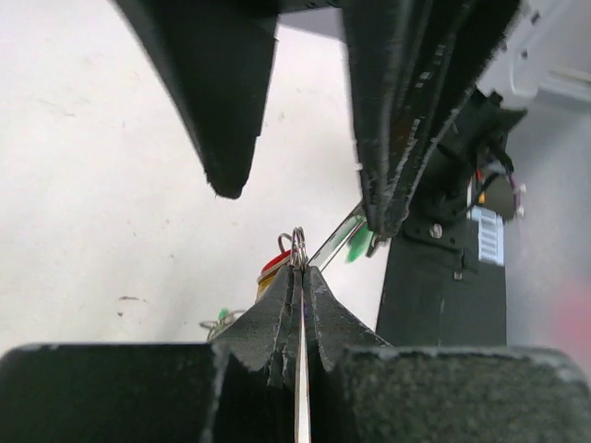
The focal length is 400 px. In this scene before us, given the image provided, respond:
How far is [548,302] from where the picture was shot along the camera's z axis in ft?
1.357

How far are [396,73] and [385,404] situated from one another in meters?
0.079

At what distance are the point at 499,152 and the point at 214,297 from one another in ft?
1.008

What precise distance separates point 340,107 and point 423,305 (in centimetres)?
28.7

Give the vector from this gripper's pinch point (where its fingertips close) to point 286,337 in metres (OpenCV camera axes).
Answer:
(-0.005, 0.005, -0.064)

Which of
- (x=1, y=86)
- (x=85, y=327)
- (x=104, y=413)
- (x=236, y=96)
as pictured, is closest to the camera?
(x=104, y=413)

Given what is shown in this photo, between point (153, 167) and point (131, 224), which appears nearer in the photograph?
point (131, 224)

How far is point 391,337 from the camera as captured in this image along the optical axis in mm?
378

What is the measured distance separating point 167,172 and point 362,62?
1.331 ft

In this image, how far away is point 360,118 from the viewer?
9.7cm

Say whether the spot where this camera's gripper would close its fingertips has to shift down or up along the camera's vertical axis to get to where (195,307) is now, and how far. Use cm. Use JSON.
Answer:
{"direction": "down", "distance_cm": 6.2}

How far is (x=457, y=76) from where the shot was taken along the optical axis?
11.0 centimetres

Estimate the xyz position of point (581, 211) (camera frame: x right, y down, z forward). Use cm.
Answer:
(35.6, -1.2, 48.5)

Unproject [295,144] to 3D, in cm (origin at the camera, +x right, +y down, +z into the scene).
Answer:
(0.1, -9.6, 50.0)

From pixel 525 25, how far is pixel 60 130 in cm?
49.7

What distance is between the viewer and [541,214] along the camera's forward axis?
47.7cm

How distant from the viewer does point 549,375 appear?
0.032m

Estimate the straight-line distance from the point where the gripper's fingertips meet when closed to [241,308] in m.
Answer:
0.248

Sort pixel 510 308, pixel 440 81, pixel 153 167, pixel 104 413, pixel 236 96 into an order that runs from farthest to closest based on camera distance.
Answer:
1. pixel 153 167
2. pixel 510 308
3. pixel 236 96
4. pixel 440 81
5. pixel 104 413

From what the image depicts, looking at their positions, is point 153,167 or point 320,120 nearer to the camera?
point 153,167

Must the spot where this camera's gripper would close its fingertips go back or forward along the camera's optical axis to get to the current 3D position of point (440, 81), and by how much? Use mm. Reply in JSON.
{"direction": "back", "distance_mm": 41}

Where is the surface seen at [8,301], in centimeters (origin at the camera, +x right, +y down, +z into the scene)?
(-26.2, 7.3, 37.0)

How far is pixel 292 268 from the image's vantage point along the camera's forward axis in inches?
5.47

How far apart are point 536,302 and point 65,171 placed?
0.531m

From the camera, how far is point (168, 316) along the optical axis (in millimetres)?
374

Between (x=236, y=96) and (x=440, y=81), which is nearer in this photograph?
(x=440, y=81)

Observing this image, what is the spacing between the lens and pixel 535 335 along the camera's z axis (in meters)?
0.392
